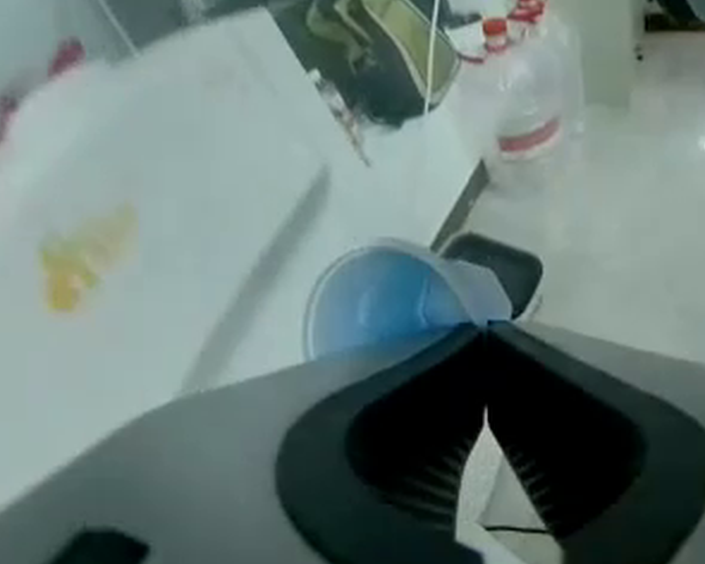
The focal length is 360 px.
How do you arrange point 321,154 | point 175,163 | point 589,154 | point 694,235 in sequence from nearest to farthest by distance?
point 175,163 → point 321,154 → point 694,235 → point 589,154

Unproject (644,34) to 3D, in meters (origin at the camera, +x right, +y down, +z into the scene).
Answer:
(1.255, -1.036, 0.976)

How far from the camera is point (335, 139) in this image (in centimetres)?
23.8

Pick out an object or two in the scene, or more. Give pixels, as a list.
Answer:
- cup (378, 302)

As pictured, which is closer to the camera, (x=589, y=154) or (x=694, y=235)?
(x=694, y=235)

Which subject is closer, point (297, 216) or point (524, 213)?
point (297, 216)

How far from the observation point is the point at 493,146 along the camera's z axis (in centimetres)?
87.2

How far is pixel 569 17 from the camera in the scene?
0.780m

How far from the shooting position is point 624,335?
678mm

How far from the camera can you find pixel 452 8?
1.021 meters

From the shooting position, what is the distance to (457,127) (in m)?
0.890

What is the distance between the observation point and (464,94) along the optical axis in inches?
30.49

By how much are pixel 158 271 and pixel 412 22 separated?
82.4 cm

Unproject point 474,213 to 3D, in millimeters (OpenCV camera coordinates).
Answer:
(353, -190, 1019)

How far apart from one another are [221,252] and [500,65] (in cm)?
77.5

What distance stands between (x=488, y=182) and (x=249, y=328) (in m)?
0.993

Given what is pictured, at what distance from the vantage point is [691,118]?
730 mm
